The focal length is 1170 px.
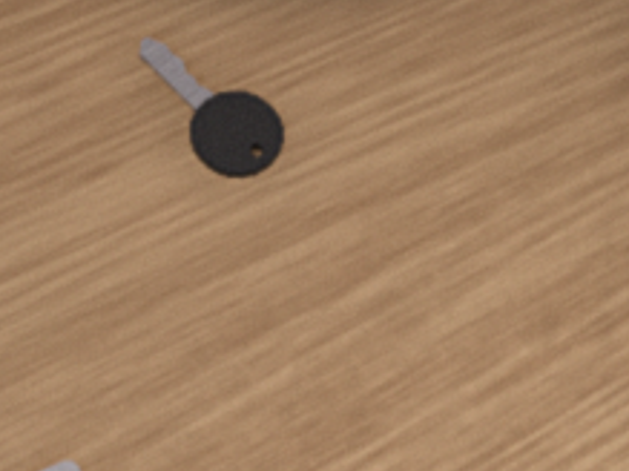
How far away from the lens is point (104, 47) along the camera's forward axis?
35.6 cm

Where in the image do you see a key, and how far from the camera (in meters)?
(222, 119), 0.347 meters

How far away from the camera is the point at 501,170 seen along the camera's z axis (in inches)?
13.95

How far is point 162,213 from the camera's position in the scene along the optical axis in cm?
33.5

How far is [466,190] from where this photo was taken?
35.0cm

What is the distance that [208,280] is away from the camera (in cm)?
32.8
